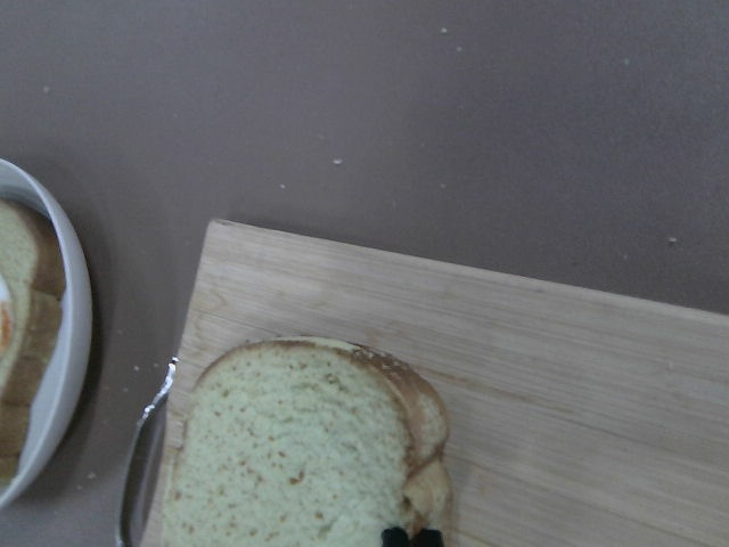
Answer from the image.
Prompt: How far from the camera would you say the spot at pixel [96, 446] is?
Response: Estimated at 10.5 in.

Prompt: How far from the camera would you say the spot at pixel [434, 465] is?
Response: Estimated at 6.0 in.

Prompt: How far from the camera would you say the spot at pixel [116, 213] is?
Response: Estimated at 11.2 in.

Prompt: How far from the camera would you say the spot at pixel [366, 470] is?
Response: Estimated at 5.8 in.

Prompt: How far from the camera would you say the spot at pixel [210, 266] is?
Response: Estimated at 9.1 in.

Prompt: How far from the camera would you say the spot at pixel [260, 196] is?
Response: Estimated at 9.8 in.

